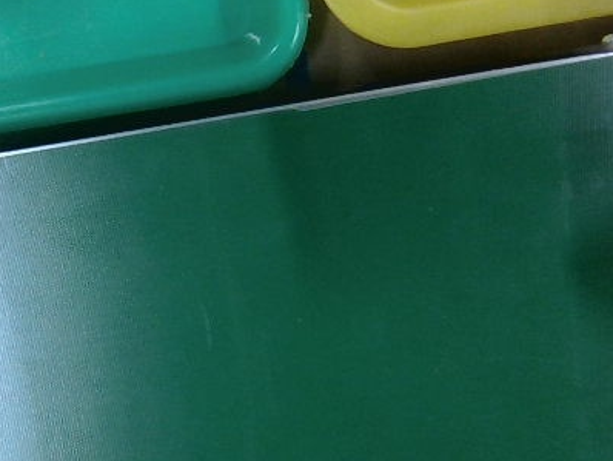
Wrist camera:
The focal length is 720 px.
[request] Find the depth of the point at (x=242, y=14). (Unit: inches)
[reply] Roughly 11.4in.
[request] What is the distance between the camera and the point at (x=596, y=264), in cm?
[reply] 26.0cm, roughly.
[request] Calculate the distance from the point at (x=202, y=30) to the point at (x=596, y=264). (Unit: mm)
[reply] Estimated: 175mm.
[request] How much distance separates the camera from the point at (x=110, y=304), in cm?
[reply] Close to 24.4cm.
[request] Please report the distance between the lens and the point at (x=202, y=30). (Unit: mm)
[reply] Roughly 293mm.
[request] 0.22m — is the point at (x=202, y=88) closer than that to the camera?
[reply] no
